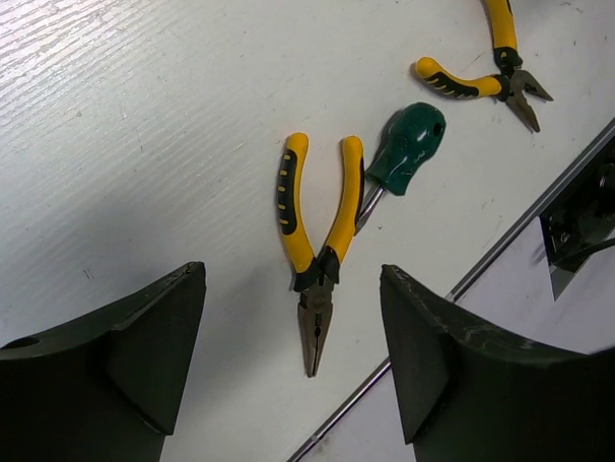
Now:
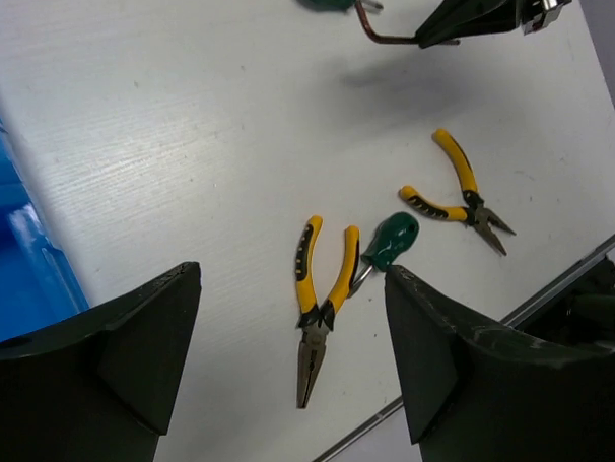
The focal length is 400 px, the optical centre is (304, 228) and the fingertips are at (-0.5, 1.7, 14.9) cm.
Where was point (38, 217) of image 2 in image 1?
out of view
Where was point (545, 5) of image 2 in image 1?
out of view
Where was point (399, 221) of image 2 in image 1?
[418, 121]
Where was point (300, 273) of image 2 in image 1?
[287, 224]
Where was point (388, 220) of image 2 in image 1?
[401, 119]
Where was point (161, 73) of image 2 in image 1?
out of view
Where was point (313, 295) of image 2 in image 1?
[308, 249]
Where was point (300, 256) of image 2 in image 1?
[284, 201]
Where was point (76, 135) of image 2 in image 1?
out of view
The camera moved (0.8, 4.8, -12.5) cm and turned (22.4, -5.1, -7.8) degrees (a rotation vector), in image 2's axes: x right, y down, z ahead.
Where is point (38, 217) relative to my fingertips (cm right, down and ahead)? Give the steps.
Same point in image 1: out of view, so can't triangulate
Depth by eye ≈ 23.4 cm
Right of the camera ≈ -15.8 cm
Down from the camera ≈ -0.6 cm
From the fingertips = (right, down, depth) - fingertips = (-15.8, -0.6, 23.4) - (-0.5, 1.7, 14.9) = (-15.3, -2.3, 8.5) cm
If I closed now, would that point be between the fingertips? no
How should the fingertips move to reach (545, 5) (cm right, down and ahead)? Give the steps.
Same point in image 1: out of view, so can't triangulate
Depth by eye ≈ 25.3 cm
Right of the camera ≈ 15.5 cm
Down from the camera ≈ -14.3 cm
From the fingertips = (right, down, depth) - fingertips = (15.5, -14.3, 25.3) - (-0.5, 1.7, 14.9) = (16.0, -16.0, 10.4) cm
If I closed now, would that point be between the fingertips? no
